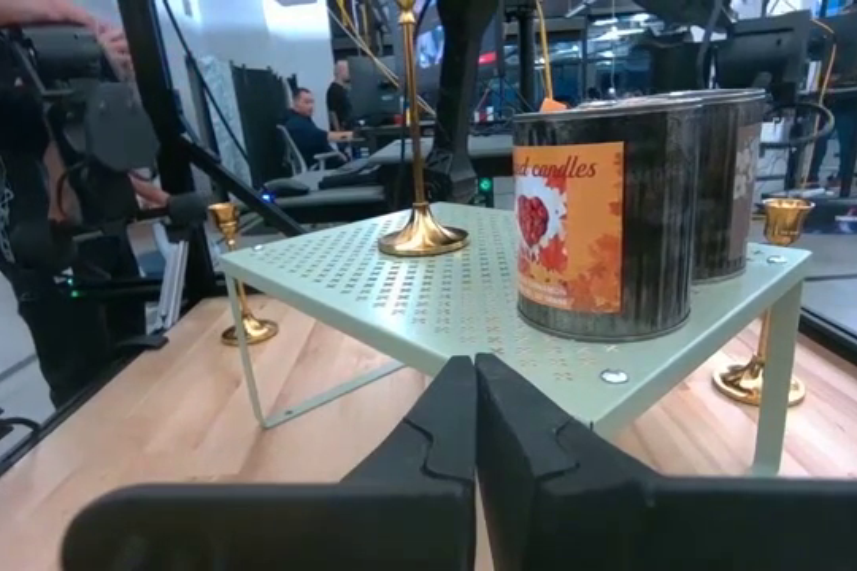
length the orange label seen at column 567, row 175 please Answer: 6.3 centimetres.
